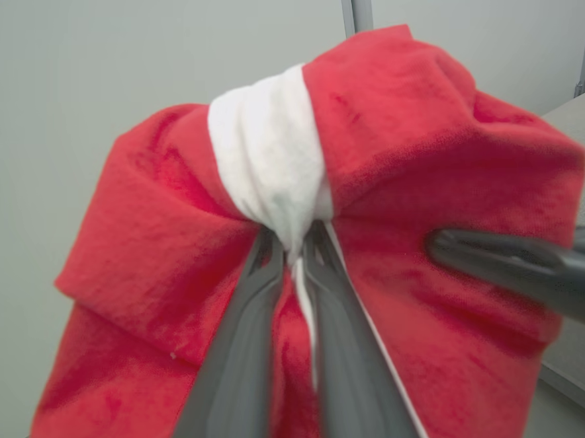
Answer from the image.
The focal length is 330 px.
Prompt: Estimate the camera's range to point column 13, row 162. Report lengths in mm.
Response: Looks like 462 mm.

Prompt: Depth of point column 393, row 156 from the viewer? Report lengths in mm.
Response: About 74 mm from the camera.

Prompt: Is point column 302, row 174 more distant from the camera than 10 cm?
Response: no

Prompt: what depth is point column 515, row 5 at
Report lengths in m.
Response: Roughly 0.849 m from the viewpoint.

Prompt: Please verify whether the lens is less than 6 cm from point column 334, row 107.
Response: no

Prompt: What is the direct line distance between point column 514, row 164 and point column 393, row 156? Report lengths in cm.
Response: Close to 2.9 cm.

